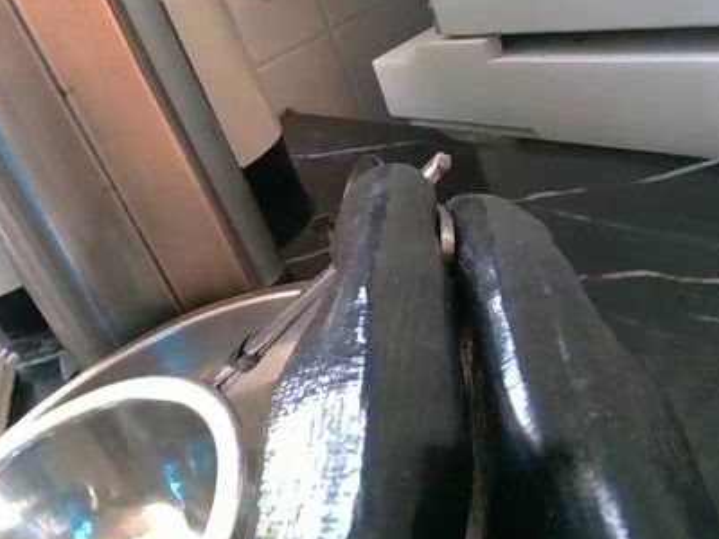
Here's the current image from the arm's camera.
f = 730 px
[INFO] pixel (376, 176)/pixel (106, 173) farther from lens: pixel (106, 173)
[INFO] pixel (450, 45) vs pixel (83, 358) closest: pixel (83, 358)
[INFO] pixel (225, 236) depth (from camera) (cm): 30.5
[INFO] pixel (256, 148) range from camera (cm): 39.9
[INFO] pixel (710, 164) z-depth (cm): 29.9
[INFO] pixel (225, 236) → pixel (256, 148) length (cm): 10.8
